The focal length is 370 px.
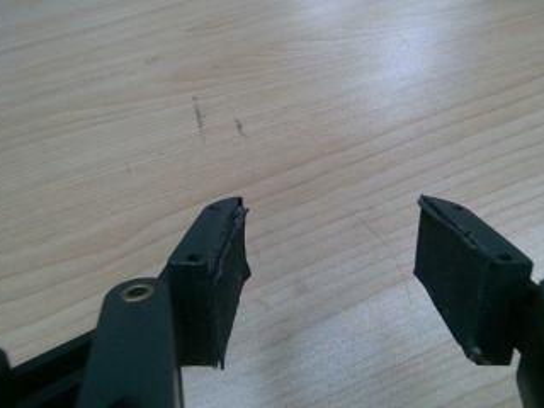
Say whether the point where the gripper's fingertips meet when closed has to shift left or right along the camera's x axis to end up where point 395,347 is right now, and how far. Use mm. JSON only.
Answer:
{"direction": "right", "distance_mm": 28}

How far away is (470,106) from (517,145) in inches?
1.34

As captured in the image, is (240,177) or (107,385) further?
(240,177)

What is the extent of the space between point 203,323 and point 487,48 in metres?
0.238

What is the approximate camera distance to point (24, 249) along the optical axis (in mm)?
181

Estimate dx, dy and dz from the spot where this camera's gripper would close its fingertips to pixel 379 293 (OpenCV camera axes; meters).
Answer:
(0.026, 0.027, 0.030)

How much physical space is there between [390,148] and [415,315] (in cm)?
8.5

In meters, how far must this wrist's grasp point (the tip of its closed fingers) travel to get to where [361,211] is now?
0.058

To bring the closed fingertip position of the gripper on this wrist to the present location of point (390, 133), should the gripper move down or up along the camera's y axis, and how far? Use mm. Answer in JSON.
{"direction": "up", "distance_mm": 44}

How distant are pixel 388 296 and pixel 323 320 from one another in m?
0.027

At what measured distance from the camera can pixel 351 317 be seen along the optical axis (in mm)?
139

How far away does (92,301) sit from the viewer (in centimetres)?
15.9

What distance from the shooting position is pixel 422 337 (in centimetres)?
13.0

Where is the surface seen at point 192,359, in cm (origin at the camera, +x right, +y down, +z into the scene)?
(-1.6, 3.3, 7.8)

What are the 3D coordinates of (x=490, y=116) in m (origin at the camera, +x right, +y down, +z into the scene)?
(0.115, -0.046, 0.187)

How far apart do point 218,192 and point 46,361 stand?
4.83 inches

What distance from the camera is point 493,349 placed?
0.073 meters

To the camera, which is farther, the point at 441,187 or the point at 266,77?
the point at 266,77

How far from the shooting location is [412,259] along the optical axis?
0.486 feet

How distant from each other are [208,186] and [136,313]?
0.410 feet

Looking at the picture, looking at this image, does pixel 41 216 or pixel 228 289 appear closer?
pixel 228 289

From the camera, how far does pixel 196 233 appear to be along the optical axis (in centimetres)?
8.6

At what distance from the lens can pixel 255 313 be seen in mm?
145

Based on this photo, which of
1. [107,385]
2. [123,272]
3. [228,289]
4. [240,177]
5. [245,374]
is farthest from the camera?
[240,177]

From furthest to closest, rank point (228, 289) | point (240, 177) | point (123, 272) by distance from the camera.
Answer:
1. point (240, 177)
2. point (123, 272)
3. point (228, 289)

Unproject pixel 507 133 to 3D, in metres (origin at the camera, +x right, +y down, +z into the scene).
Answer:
(0.119, -0.036, 0.179)

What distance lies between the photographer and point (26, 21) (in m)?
0.317
